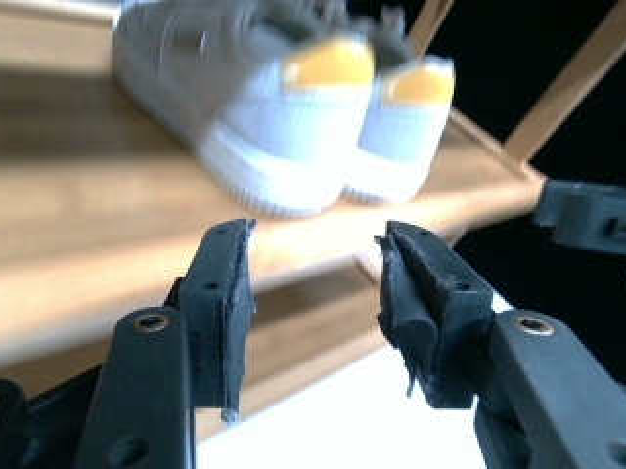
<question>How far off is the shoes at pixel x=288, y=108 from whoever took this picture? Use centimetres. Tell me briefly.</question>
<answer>The range from the camera to the shoes at pixel x=288, y=108 is 16.3 centimetres.</answer>
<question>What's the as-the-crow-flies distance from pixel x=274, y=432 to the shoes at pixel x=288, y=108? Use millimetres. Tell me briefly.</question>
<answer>The actual distance between pixel x=274, y=432 and the shoes at pixel x=288, y=108 is close to 242 millimetres.</answer>
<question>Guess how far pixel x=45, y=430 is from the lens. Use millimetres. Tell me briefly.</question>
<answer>Pixel x=45, y=430 appears at a camera distance of 59 millimetres.</answer>
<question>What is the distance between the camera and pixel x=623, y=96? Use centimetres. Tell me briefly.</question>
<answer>Along the camera's viewing axis, pixel x=623, y=96 is 94.4 centimetres out.</answer>
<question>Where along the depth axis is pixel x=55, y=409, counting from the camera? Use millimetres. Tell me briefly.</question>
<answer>The depth of pixel x=55, y=409 is 62 millimetres.</answer>
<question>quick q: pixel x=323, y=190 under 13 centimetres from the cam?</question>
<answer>No</answer>
